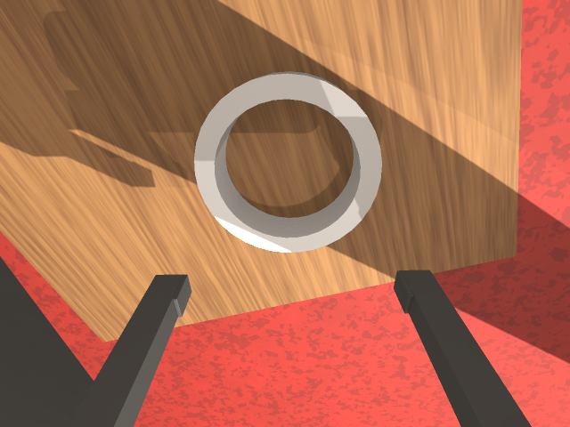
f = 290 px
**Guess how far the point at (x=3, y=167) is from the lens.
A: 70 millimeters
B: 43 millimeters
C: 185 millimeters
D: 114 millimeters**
C

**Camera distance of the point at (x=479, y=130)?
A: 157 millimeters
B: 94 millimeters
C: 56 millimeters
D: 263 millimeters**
A

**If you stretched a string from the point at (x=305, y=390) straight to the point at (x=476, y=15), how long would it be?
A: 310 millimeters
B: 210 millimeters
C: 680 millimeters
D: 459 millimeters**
A

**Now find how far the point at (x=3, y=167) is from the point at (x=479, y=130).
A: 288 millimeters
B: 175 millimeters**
A

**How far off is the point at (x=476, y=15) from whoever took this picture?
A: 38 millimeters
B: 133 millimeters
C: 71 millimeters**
B

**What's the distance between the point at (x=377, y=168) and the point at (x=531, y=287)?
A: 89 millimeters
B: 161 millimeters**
B

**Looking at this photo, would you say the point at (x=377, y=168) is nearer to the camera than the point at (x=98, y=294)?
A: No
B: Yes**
B

